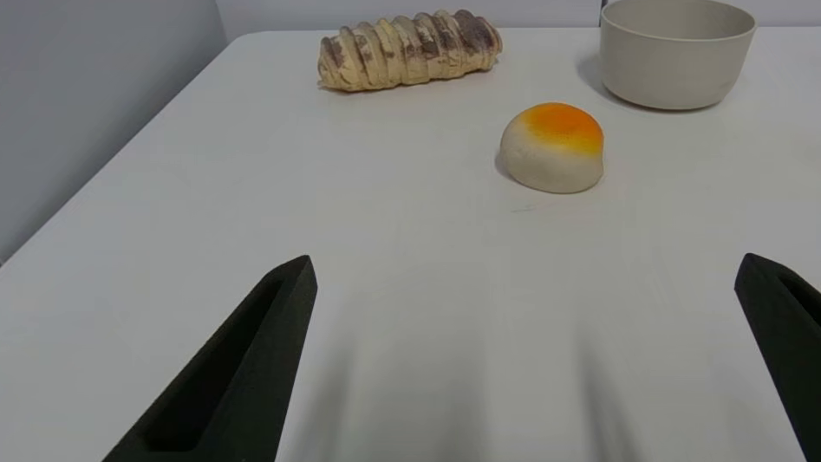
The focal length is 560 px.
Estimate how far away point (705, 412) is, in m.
0.220
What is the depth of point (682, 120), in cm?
41.6
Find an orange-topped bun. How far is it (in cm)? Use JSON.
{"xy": [550, 148], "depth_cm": 32.1}
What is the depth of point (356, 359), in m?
0.242
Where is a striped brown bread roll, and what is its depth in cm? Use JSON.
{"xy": [381, 55], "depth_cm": 44.1}
